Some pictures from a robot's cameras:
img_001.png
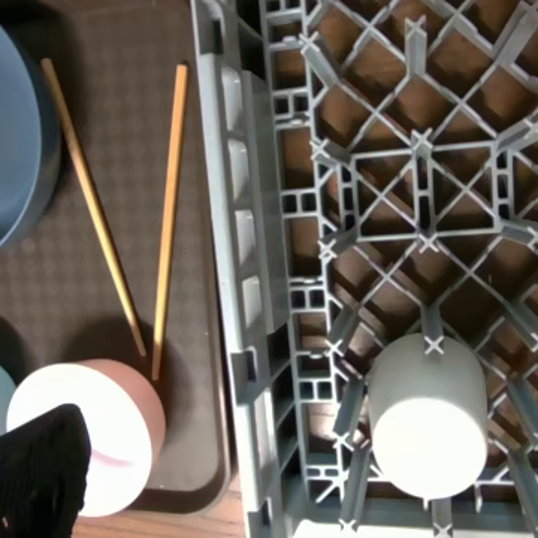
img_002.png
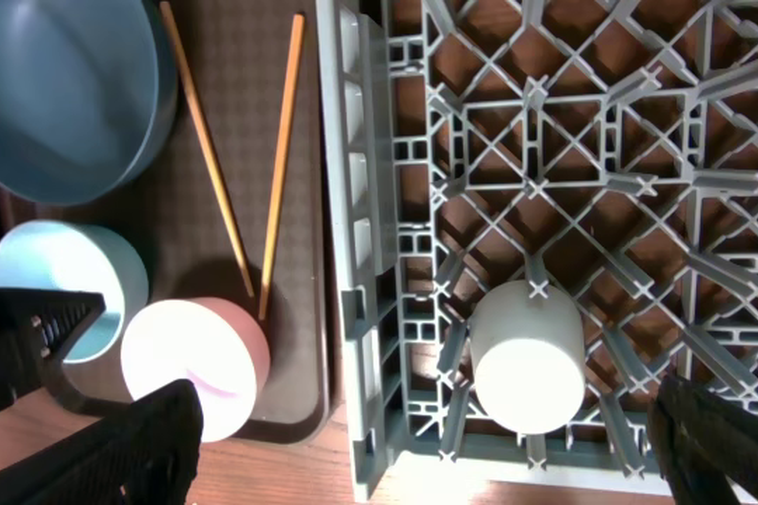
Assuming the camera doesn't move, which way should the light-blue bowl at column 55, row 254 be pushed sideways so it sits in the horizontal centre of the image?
Right.
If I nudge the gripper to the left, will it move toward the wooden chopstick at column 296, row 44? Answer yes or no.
Yes.
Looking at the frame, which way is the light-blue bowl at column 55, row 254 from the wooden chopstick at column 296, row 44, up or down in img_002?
Down.
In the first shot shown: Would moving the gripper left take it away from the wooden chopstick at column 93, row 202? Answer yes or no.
No.
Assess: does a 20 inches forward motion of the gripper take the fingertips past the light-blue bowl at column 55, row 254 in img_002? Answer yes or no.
Yes.
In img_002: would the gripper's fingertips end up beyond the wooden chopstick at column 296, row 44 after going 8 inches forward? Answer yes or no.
No.
